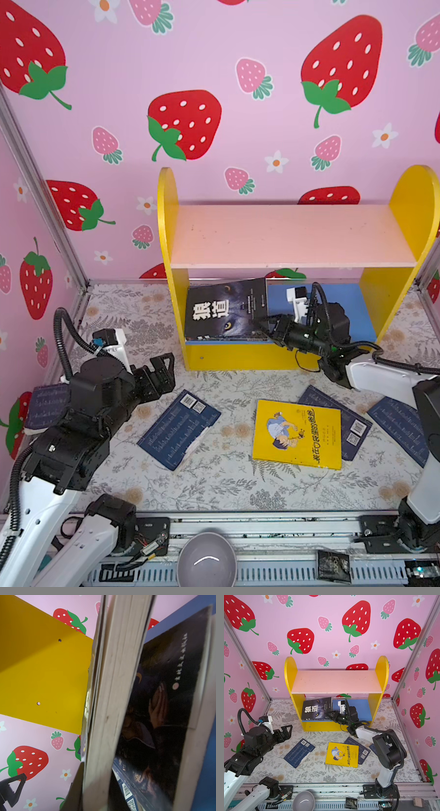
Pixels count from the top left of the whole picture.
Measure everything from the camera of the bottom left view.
<question>Does the camera see the surface at (x=174, y=646) from a shorter distance than the wolf-cover book at (x=112, y=707)? Answer yes or no.</question>
<answer>no</answer>
<question>Check whether the distance from the camera to the surface at (x=19, y=758) exceeds 85 cm. Answer yes or no.</question>
<answer>no</answer>
<question>Has the surface at (x=53, y=696) got more than 14 cm of space between it and the camera? Answer yes or no.</question>
<answer>yes</answer>
<question>Depth of the surface at (x=20, y=680) from the viewer?</question>
<answer>approximately 21.1 cm</answer>
<question>What depth does the camera see the surface at (x=76, y=747) at?</question>
<answer>approximately 68.6 cm</answer>
<question>Is the surface at (x=76, y=724) nearer the camera than the surface at (x=156, y=774), or is it the reverse?</question>
<answer>the surface at (x=156, y=774)</answer>
<question>Length of the straight line joining the surface at (x=19, y=758) and the wolf-cover book at (x=112, y=707)?</question>
<answer>approximately 72.2 cm</answer>
